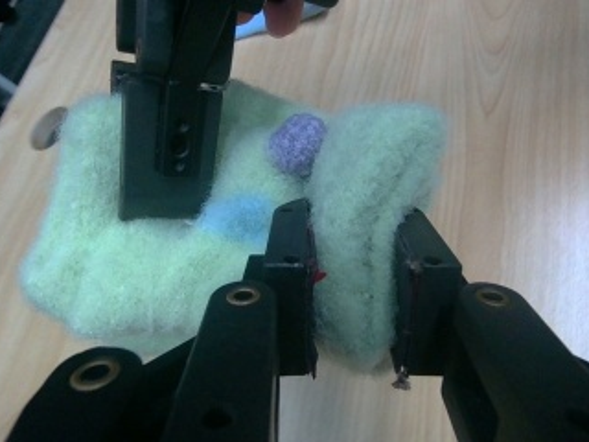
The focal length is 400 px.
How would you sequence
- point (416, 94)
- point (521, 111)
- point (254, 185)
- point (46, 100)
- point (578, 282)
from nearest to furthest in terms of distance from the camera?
point (254, 185), point (578, 282), point (521, 111), point (416, 94), point (46, 100)

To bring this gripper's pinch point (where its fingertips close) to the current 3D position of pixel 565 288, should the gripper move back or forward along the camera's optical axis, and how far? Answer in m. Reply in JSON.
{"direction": "forward", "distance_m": 0.077}

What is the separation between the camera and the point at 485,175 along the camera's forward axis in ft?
0.734

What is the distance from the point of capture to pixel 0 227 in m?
0.365

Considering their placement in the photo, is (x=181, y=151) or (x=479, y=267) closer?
(x=181, y=151)

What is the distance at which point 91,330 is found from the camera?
0.375 feet

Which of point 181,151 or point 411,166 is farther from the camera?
point 181,151

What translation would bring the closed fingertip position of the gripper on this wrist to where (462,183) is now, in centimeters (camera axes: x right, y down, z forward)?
(8.4, -2.9, 11.4)

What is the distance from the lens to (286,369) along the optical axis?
7.4 cm

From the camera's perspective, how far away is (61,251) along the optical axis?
114mm

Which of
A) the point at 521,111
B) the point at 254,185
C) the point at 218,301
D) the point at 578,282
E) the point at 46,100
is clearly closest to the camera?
the point at 218,301

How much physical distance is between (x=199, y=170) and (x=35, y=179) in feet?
1.144

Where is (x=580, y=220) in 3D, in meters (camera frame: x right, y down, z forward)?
(0.147, 0.000, 0.199)

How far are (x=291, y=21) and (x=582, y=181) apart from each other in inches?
6.84

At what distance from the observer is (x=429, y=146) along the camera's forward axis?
84mm

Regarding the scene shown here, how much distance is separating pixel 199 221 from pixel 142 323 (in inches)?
1.32

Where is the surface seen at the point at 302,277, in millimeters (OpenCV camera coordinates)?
(1, 10, 70)

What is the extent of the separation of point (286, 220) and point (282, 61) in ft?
0.855

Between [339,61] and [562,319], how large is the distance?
219 millimetres

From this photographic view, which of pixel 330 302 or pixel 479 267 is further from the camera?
pixel 479 267

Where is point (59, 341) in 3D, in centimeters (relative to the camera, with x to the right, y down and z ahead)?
(-16.8, 8.6, 29.0)

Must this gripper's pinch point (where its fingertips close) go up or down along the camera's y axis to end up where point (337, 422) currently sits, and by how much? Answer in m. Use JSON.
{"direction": "down", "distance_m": 0.096}

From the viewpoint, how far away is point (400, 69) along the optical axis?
0.894 ft

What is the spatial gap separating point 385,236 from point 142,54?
0.224 ft

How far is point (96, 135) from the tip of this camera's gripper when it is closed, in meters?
0.076

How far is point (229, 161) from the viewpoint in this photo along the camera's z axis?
0.324 feet

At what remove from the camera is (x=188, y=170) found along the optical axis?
0.322 feet
